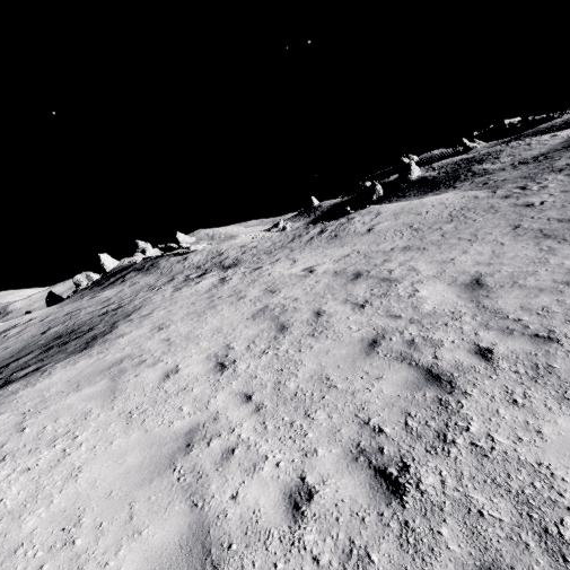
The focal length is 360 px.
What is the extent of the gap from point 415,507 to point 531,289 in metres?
6.48

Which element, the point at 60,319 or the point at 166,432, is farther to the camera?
the point at 60,319

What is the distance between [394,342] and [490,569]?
173 inches

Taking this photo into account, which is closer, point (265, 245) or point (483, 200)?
point (483, 200)

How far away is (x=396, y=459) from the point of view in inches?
170

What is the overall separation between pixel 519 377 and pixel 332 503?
3.48m

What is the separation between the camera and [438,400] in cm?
523

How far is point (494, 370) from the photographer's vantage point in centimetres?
568

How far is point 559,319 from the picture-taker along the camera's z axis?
6692 mm

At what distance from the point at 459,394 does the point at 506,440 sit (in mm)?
1003

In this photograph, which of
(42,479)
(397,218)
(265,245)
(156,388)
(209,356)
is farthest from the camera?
(265,245)

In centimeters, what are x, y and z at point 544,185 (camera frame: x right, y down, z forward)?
(1367, -516, 1999)

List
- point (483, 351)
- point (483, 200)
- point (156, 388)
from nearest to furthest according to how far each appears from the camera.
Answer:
1. point (483, 351)
2. point (156, 388)
3. point (483, 200)

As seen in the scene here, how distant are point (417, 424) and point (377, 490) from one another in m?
1.21

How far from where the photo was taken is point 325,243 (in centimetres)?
2318

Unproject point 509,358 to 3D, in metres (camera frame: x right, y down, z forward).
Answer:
(3.65, 1.22, 5.95)

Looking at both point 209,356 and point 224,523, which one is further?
point 209,356

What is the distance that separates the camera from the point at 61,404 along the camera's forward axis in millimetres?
6583

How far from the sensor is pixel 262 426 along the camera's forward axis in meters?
5.36

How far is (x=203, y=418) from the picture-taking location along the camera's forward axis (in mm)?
5701

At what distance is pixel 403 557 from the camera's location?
3229 mm

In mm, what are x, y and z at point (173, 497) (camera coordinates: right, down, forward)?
(-1382, 2623, 4234)

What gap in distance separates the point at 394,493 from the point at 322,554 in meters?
1.04
